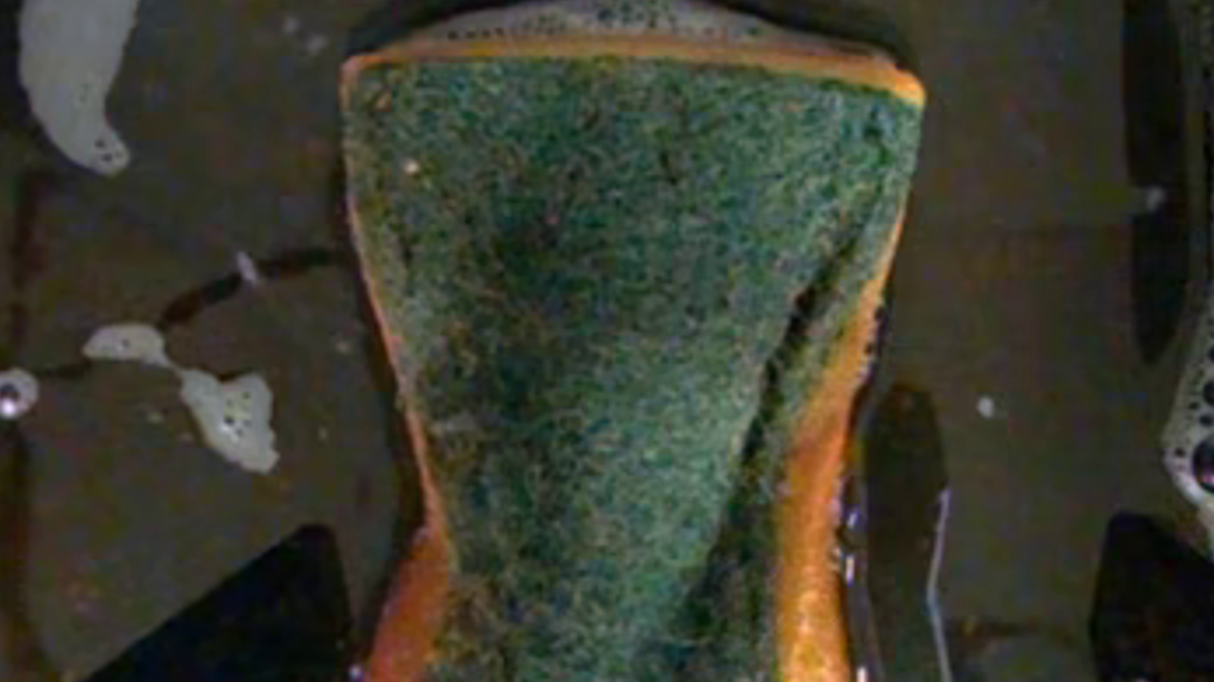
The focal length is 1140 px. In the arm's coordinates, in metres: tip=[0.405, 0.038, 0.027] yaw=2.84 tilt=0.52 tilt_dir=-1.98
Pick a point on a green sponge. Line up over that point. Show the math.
Green sponge: at (624, 358)
Spot straight below the gripper: (717, 571)
Error right in the image ≈ -0.009 m
Error up in the image ≈ 0.018 m
Image right, in the arm's axes = (cos(yaw), sin(yaw)) = (cos(2.84), sin(2.84)) = (-0.955, 0.297)
Image up, in the arm's axes = (-sin(yaw), cos(yaw)) = (-0.297, -0.955)
Move = error right × image right + error up × image up = -0.009 × (-0.955, 0.297) + 0.018 × (-0.297, -0.955) = (0.003, -0.020) m
Target = tip + move = (0.405, 0.038) + (0.003, -0.020) = (0.408, 0.018) m
Distance to move = √(0.003² + (-0.020)²) = 0.02022 m
Lined up before moving (within 0.02 m)? 0.02022 ≥ 0.02, so no
